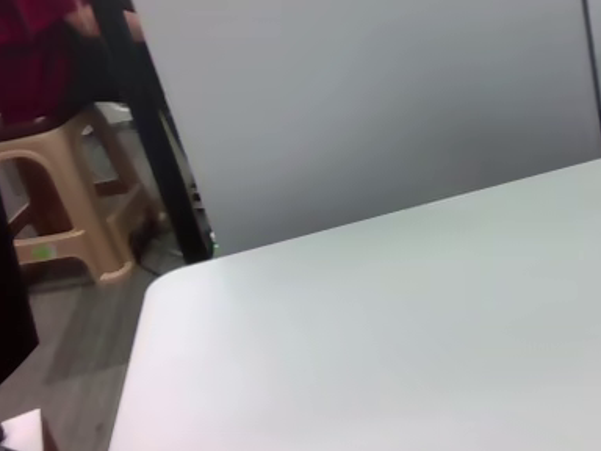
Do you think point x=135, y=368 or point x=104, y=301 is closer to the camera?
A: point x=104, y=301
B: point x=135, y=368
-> B
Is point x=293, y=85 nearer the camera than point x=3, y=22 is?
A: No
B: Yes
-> B
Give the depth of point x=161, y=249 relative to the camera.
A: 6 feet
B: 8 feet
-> B
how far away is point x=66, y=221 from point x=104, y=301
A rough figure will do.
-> 1 foot
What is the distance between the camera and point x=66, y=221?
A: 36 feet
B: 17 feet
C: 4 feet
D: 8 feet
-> D
